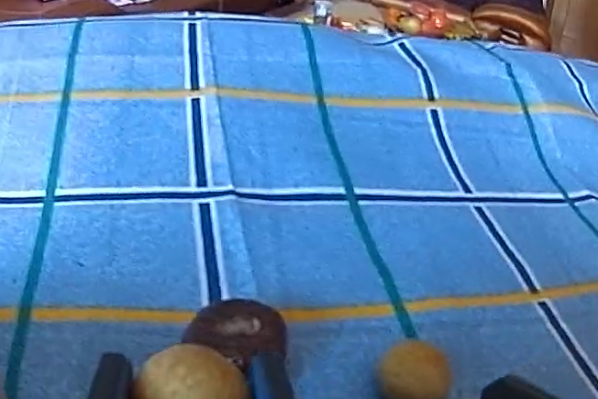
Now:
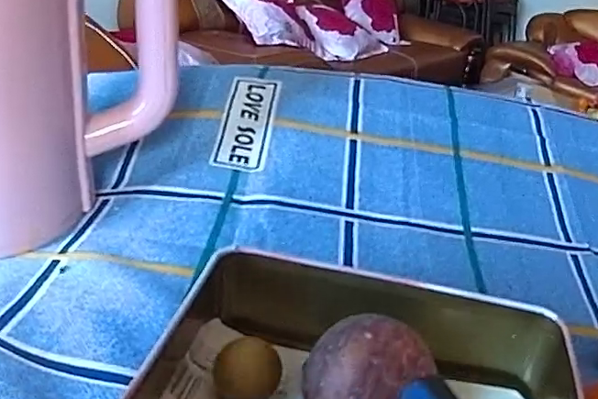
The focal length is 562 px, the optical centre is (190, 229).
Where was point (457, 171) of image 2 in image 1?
[59, 120]
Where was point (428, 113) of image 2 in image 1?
[42, 55]
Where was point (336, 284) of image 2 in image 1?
out of view
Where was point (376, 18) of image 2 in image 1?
out of view
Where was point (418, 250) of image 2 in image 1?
out of view
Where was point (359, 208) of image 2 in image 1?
out of view
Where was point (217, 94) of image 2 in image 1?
out of view
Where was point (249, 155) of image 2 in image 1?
out of view
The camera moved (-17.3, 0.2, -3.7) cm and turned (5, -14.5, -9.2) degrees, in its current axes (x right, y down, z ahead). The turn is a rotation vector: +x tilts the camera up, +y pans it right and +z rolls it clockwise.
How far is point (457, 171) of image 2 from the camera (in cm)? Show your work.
Match in image 1: (59, 120)
Lens distortion: too large to triangulate
Depth by eye ≈ 36.0 cm
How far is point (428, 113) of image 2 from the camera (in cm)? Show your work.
Match in image 1: (42, 55)
Lens distortion: too large to triangulate
Depth by eye ≈ 39.7 cm
